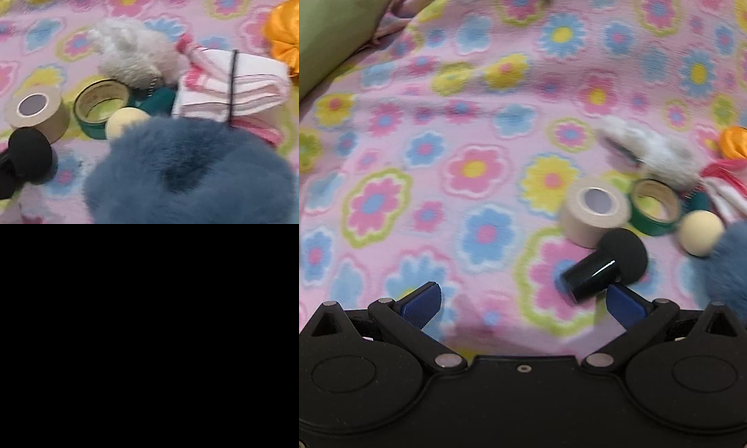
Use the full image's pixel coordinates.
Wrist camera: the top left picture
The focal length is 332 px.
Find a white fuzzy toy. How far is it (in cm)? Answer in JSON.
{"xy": [133, 52], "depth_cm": 22.7}
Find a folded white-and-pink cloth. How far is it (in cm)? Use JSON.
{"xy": [238, 91], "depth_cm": 18.6}
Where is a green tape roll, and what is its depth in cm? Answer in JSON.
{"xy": [100, 105], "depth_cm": 26.0}
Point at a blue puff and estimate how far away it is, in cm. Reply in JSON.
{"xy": [188, 202], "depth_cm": 14.7}
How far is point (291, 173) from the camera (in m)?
0.157
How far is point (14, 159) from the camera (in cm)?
20.0
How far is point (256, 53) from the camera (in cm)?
27.9
